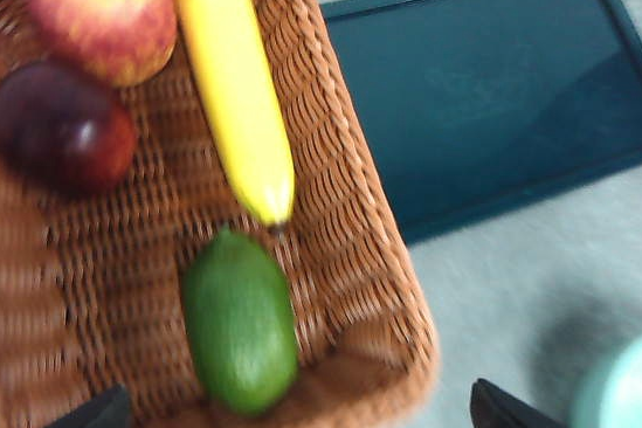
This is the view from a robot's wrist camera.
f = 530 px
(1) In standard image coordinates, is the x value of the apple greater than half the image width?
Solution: no
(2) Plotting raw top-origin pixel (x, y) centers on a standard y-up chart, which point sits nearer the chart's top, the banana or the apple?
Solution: the banana
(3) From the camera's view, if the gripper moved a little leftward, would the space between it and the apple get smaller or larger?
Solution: smaller
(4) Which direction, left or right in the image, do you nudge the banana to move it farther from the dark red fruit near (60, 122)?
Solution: right
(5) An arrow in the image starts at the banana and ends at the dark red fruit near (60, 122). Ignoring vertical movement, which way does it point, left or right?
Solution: left
